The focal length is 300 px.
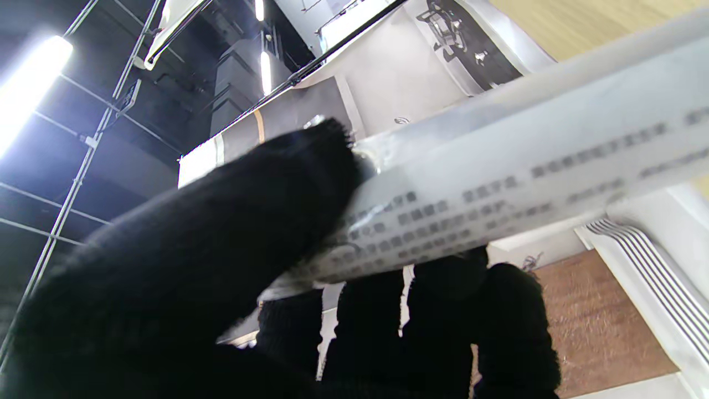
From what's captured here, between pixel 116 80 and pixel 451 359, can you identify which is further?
pixel 116 80

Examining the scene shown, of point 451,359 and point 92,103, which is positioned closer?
point 451,359

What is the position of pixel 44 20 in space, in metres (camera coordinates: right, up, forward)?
(-3.074, 1.937, 2.988)

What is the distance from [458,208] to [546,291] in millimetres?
480

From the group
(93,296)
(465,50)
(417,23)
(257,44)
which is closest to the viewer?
(93,296)

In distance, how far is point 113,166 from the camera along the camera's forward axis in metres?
3.235

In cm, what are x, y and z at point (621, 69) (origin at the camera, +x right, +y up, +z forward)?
(5.5, 2.8, 6.0)

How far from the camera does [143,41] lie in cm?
397.6

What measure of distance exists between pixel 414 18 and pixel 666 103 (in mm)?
1047

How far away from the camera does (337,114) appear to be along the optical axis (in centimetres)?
92.4

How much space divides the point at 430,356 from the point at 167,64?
5.098 m

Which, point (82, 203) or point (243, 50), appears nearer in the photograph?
point (82, 203)

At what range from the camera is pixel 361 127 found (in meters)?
0.845

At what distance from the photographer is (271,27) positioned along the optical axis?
4660 millimetres

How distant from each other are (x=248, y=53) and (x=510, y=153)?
5.303m

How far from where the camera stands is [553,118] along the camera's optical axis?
6.2 cm

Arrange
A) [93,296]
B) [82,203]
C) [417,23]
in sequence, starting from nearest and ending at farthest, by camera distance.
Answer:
1. [93,296]
2. [417,23]
3. [82,203]

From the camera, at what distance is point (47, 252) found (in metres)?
2.490

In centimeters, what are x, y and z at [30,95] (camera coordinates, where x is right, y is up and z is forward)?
(-230.9, 84.8, 215.9)

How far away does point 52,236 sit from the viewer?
2518 millimetres

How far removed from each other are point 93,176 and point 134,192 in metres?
0.403

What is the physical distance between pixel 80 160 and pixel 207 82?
217.6 cm

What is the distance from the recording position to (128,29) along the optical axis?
3.894 meters
